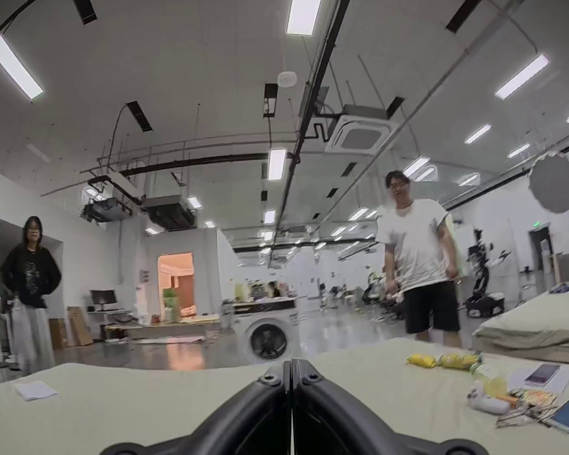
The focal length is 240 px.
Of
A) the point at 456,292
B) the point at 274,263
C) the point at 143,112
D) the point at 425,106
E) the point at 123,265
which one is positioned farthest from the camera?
the point at 274,263

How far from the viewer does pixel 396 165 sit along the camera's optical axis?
7739 mm

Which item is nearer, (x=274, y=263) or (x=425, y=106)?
(x=425, y=106)

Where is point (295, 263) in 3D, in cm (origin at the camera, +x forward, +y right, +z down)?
(852.5, 39.2, 128.9)

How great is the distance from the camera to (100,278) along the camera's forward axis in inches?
201.19

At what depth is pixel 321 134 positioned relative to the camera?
4524mm

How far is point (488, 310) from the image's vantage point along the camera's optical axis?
108.53 inches

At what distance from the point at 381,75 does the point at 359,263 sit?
6362 mm

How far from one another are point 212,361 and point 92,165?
6925 millimetres

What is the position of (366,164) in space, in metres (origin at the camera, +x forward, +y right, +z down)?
(8.508, 3.055, -2.441)

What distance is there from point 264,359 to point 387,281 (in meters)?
1.29

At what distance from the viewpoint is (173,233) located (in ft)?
22.97

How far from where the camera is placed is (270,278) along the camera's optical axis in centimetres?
867.8

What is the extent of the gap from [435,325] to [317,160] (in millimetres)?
7484

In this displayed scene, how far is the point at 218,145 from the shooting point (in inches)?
256.53

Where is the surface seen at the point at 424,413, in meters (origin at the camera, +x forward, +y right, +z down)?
(0.380, 0.333, 0.431)

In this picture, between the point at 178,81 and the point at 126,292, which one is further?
the point at 126,292

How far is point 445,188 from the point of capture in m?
9.29

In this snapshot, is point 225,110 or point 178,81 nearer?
point 178,81

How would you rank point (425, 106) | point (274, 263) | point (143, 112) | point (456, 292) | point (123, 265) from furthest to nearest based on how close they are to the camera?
point (274, 263) > point (123, 265) > point (143, 112) > point (425, 106) > point (456, 292)

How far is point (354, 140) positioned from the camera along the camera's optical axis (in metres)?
3.90

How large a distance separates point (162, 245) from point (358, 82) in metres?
7.02

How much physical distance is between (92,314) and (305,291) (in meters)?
6.62
